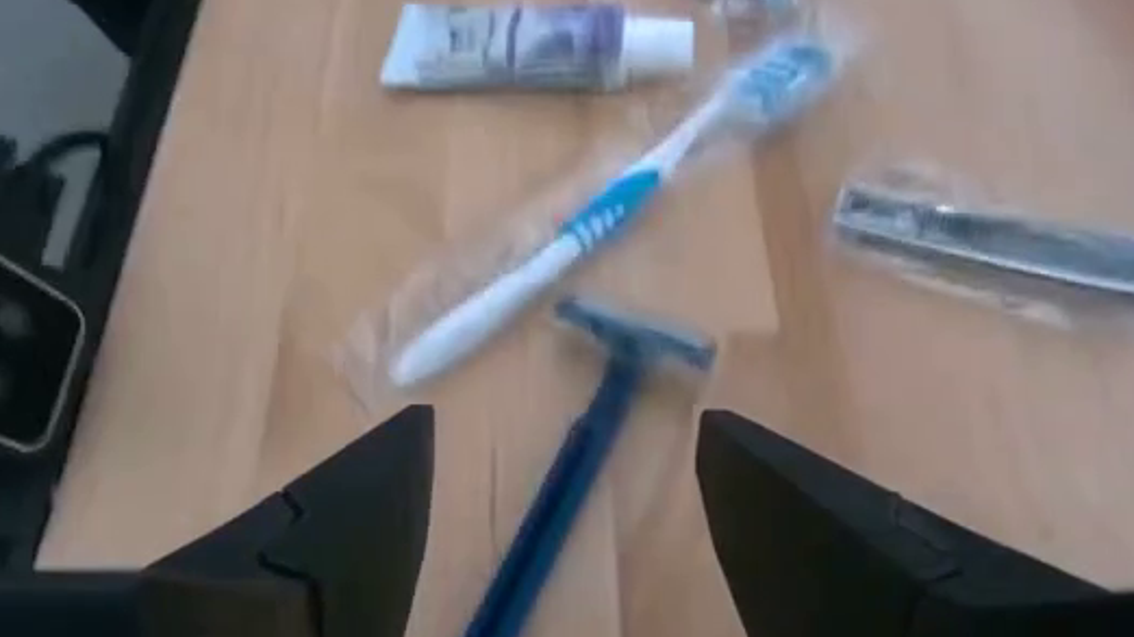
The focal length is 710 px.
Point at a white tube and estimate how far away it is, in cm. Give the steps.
Pixel: (531, 44)
Edge pixels: (387, 47), (694, 47)
Apparent size = 694 − 387 = 307 px
True size ≈ 10.1 cm
Depth = focal length × true size / apparent size = 710 × 10.1 / 307 = 23.4 cm
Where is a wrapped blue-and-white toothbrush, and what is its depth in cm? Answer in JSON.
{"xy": [598, 222], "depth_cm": 19.5}
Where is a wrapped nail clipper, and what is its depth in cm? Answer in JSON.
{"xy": [1019, 244], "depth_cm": 18.6}
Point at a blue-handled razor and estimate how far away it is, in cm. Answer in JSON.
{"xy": [563, 470], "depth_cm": 16.9}
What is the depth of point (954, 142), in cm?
20.5
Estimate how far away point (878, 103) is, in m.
0.214
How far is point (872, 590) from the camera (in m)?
0.064
